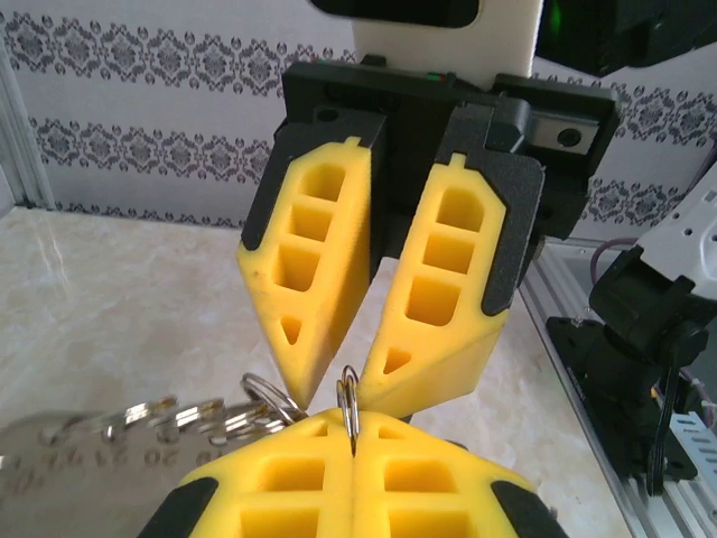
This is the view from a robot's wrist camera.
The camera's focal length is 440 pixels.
Q1. Answer this for the image: the point at column 681, row 262 closer to the camera than the point at column 655, row 372? Write 1 for yes and 0 for no.
A1. 1

Q2. Distance of the point at column 165, row 369 from the lens?
A2. About 41.8 cm

Q3. Would the point at column 114, row 58 be more than 100 cm from the camera in this shot? Write 1 for yes and 0 for no.
A3. 0

Q4. Which is closer to where the photo was taken from, the point at column 334, row 458 or the point at column 114, row 170?
A4. The point at column 334, row 458

